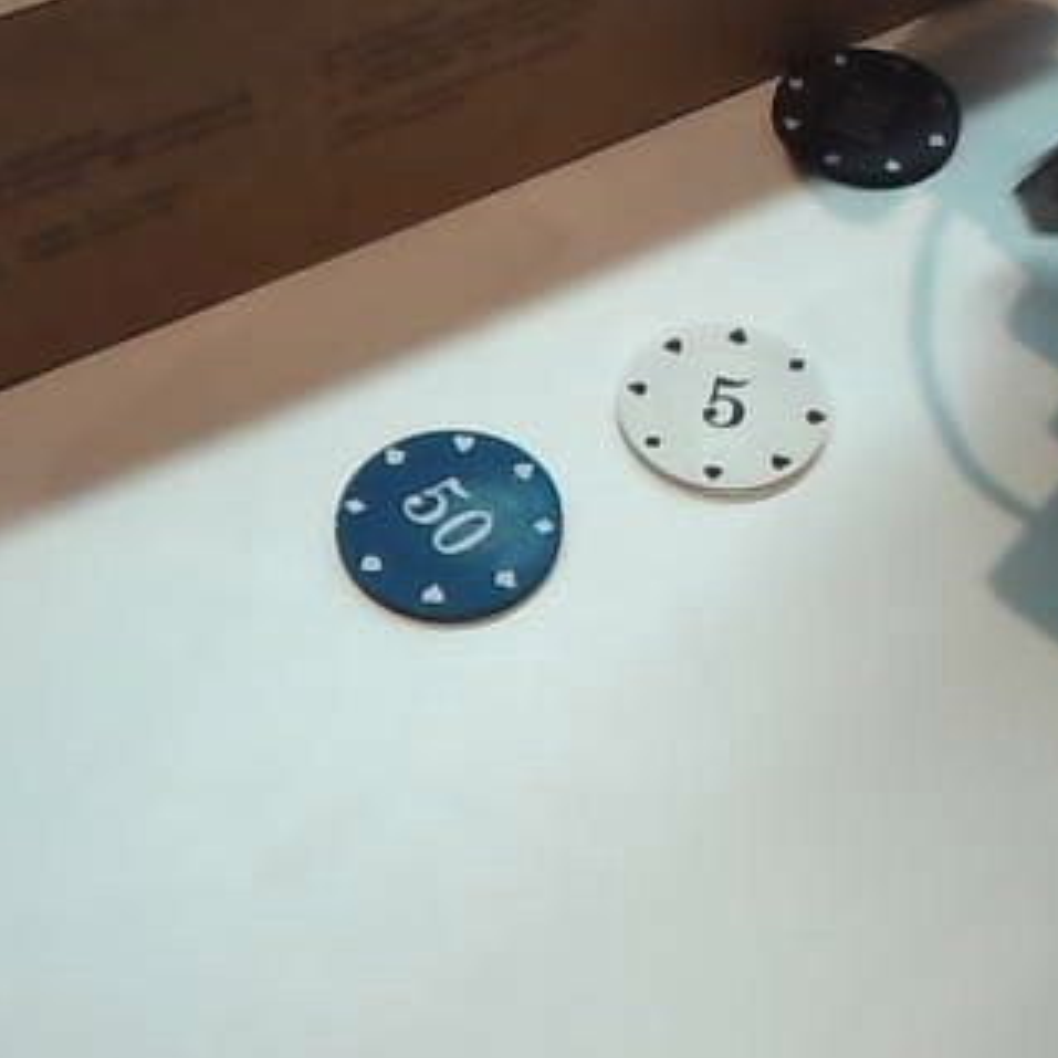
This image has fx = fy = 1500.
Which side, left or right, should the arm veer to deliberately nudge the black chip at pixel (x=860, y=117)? right
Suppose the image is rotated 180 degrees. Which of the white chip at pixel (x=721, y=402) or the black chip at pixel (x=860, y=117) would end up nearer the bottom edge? the black chip
